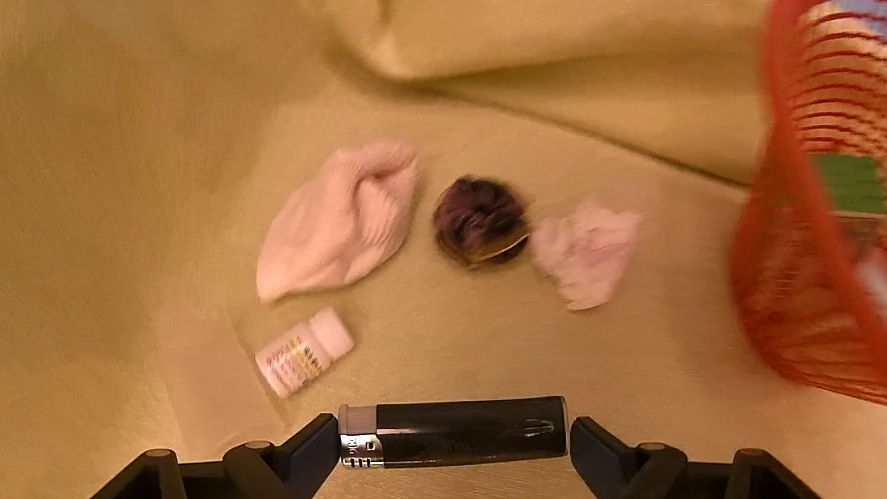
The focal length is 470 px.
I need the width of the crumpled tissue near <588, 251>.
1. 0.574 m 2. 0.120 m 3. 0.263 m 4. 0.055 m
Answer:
4.
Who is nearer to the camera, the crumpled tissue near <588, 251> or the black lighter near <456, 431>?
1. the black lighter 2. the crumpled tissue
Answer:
1.
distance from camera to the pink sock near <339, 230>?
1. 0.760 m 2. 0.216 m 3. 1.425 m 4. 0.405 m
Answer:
2.
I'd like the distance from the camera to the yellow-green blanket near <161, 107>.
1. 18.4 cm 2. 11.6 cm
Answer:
1.
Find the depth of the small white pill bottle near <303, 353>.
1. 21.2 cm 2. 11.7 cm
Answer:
1.
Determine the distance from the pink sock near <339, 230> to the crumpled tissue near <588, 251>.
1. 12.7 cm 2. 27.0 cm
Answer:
1.
